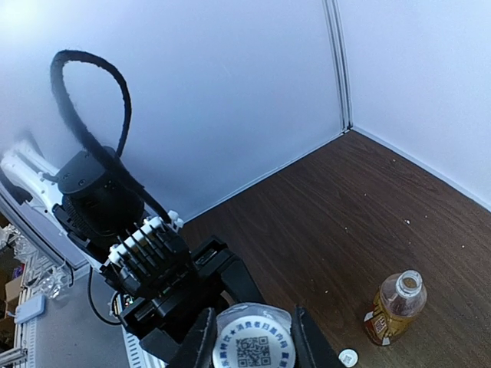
Q: If a robot correctly reported which side of the bottle at (400, 300) the white cap at (253, 340) is on, what did it report, left or right?
A: left
Q: From this camera angle, which side of the bottle at (400, 300) should you search to find the white cap at (253, 340): right or left?
A: left
